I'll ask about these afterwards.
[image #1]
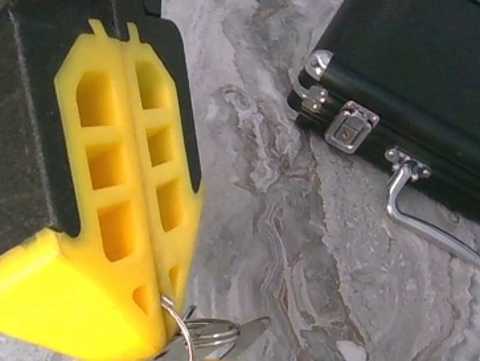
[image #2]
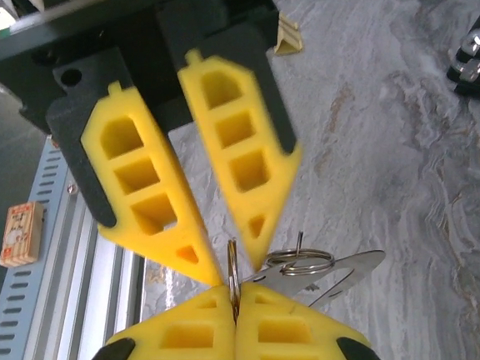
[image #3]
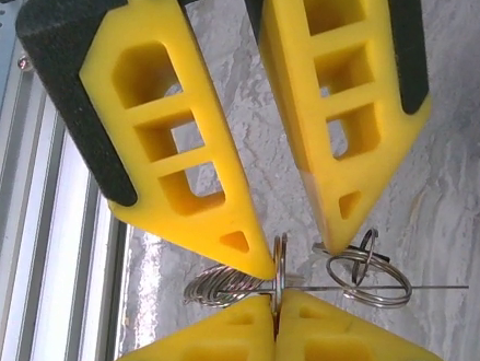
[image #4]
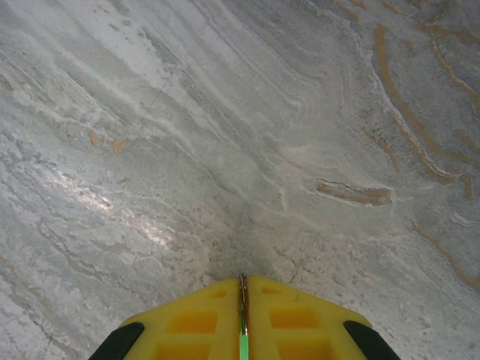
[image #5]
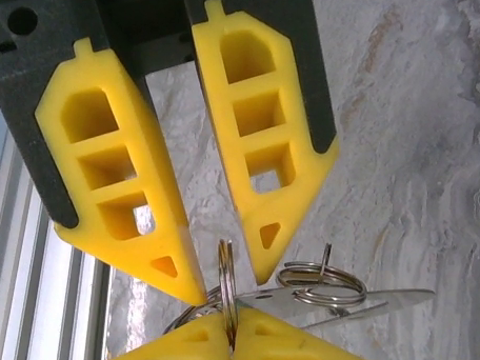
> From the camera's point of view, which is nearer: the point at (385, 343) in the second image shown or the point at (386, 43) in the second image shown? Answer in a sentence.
That would be the point at (385, 343) in the second image shown.
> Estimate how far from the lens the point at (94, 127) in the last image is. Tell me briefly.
Looks like 3.8 inches.
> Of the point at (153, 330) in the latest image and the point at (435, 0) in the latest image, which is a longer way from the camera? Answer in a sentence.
That would be the point at (435, 0) in the latest image.
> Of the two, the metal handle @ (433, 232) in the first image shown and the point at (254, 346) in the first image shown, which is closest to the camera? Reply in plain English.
Should be the point at (254, 346) in the first image shown.
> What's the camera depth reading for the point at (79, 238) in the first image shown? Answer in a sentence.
It's 3.2 inches away.
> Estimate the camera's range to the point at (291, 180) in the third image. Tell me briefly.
10.7 inches, roughly.
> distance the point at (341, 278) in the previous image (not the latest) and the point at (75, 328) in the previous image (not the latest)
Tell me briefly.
About 3.8 inches, straight-line.
